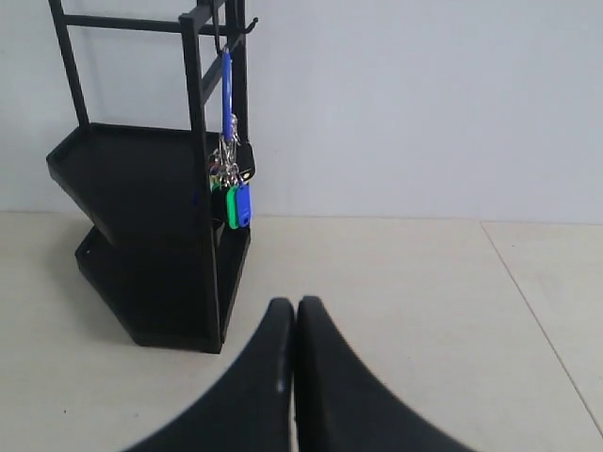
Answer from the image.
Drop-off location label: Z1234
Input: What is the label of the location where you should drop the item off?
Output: The drop-off location label is Z1234.
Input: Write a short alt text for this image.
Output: Keys with blue and green tags hanging on a black stand, seen from a robot's gripper.
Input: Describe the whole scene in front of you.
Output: A black stand with upright posts and angled panels sits on a pale, light-coloured surface against a plain whitish wall. Keys with blue and green tags and a blue strap hang from the stand. The dark tips of your gripper reach in from the bottom of the view, and they aren't holding anything that can be seen.
Input: how far away is the surface at [16, 400] from the camera in this shot
(in millimetres) Roughly is fine. Return JSON.
Output: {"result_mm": 507}
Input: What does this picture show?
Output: It shows a black stand with a bunch of keys and colourful tags hanging from it, with your dark gripper at the bottom of the view.
Input: Checking: how far is the surface at [461, 334] from the rack at [142, 208]? (in millimetres) Roughly is fine. Return JSON.
Output: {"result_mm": 424}
